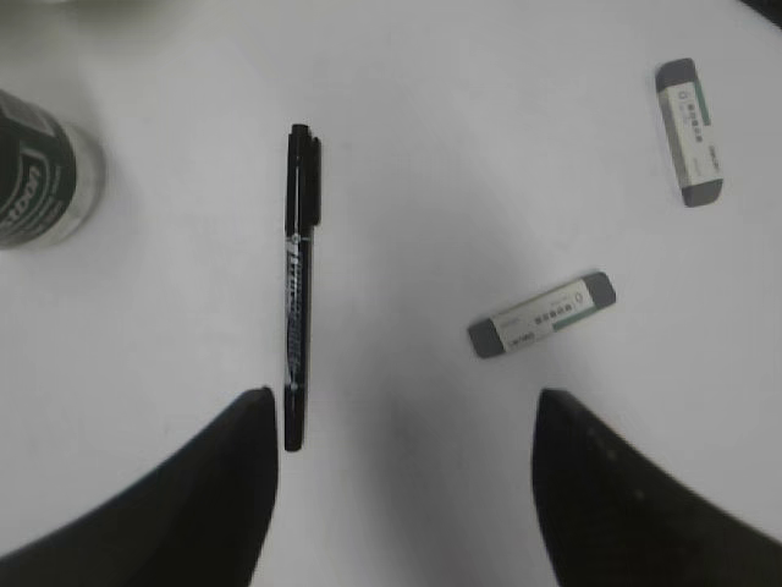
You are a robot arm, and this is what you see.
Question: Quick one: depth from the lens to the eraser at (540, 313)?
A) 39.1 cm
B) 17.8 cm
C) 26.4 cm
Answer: C

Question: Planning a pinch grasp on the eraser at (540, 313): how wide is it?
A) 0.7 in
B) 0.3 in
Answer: A

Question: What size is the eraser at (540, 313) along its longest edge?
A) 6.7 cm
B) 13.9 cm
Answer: A

